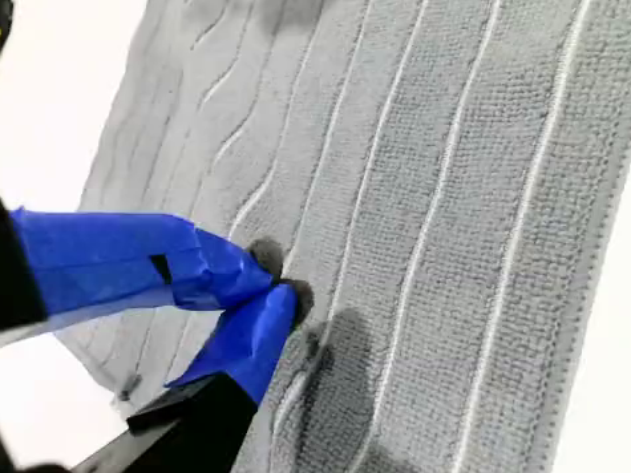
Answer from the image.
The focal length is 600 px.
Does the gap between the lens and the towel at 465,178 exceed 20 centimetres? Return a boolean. False
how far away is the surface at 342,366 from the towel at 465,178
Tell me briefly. They're about 4.8 centimetres apart.
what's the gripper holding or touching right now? It's pinching a bit of the grey striped cloth between its fingertips.
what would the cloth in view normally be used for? It's normally used for drying or wiping things.
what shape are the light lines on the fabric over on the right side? long, thin, roughly parallel stripes
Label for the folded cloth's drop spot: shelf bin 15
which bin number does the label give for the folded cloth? The label says bin 15.
